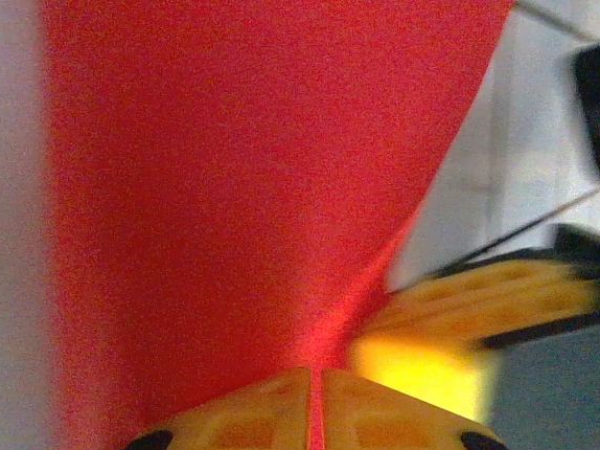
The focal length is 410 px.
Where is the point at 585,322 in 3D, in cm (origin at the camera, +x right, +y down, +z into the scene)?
(6.4, 2.2, 9.0)

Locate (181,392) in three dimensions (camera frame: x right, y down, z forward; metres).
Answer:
(-0.023, 0.033, 0.080)

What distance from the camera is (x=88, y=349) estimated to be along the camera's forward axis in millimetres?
67

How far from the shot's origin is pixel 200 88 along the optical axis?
0.075 m

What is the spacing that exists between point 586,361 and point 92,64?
0.114 metres

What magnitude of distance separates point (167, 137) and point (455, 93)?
0.350ft

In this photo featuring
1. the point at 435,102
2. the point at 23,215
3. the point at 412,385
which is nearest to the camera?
the point at 23,215

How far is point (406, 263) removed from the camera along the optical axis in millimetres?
134

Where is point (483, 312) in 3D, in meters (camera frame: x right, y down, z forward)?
(0.048, 0.023, 0.106)

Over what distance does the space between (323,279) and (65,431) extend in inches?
2.45

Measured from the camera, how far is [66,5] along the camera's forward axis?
61 mm

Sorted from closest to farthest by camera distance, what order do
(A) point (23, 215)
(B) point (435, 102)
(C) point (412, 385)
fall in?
(A) point (23, 215)
(C) point (412, 385)
(B) point (435, 102)

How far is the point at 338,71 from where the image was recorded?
99mm

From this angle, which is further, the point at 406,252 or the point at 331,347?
the point at 406,252

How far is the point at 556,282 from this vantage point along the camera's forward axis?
0.361ft

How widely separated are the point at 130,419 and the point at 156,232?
3.4cm

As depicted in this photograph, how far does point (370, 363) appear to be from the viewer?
0.112 meters

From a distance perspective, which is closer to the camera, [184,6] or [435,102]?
[184,6]

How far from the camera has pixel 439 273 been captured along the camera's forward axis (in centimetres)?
14.4

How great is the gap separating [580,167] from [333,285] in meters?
0.250

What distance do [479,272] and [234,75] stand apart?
0.097 meters

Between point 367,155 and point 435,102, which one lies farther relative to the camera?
point 435,102

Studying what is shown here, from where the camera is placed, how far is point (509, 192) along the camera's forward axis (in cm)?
18.9
